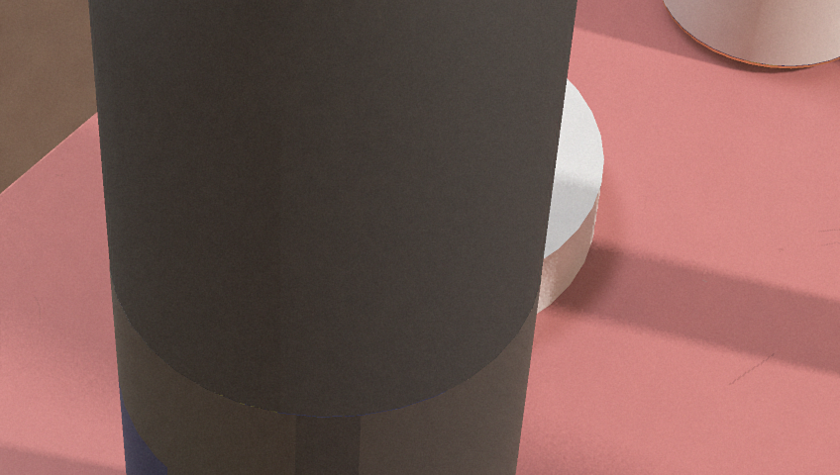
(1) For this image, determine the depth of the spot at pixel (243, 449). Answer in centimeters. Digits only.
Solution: 44.6
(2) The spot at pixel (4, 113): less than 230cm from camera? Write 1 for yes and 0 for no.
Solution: 1
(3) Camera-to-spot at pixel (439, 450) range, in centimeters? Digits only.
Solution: 45.4
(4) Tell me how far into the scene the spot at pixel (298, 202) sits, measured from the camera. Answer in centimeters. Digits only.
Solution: 39.1
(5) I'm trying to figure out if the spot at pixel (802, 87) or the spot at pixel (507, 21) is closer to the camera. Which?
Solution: spot at pixel (507, 21)
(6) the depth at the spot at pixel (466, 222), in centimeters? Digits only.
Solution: 40.5
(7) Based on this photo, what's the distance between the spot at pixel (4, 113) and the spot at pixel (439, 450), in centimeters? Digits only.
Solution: 82.4
